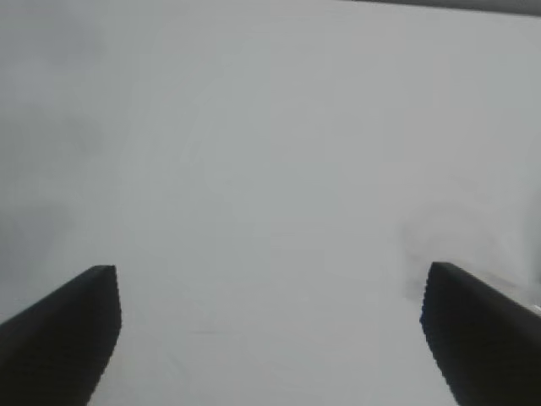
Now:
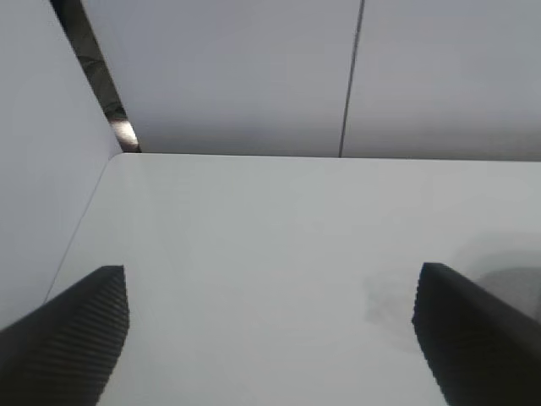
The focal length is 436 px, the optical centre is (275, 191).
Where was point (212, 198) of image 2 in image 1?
[182, 63]
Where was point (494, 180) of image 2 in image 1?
out of view
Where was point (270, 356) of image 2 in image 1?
[263, 333]
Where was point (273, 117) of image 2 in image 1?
out of view
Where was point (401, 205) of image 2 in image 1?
[480, 103]
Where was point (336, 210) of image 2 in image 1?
[378, 103]
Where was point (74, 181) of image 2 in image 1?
out of view
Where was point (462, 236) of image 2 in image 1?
out of view
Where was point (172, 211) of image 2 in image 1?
[116, 81]
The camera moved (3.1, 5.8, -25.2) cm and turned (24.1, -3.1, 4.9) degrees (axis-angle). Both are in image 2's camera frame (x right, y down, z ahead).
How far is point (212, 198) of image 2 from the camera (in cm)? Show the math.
In image 1: (182, 63)
Lens distortion: small
With the camera's turn undone = (182, 63) rotated by (-24.1, 3.1, -4.9) degrees = (207, 257)
Disparity in y = 257 - 198 = 59 px
Pixels from centre = 257 - 191 = 66 px
Depth = (focal length × move down - pixels from centre × move ahead) / disparity = (436 × 5.8 - 66 × (-25.2)) / 59 = (2528.8 - (-1663.2)) / 59 = 4192 / 59 = 71.1 cm
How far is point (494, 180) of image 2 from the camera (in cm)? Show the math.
In image 1: out of view, so can't triangulate
Depth by eye ≈ 70.5 cm
